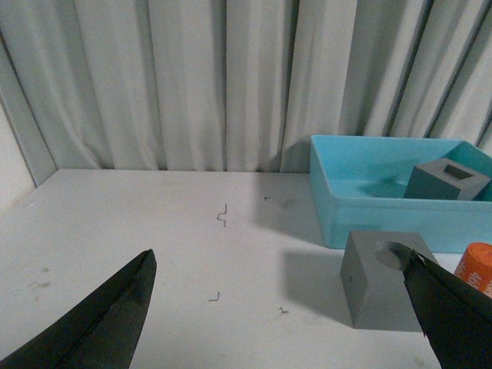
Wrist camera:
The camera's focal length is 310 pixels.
end effector line-up move for the orange cylinder at pixel 473,269	right: 260 millimeters, down: 191 millimeters
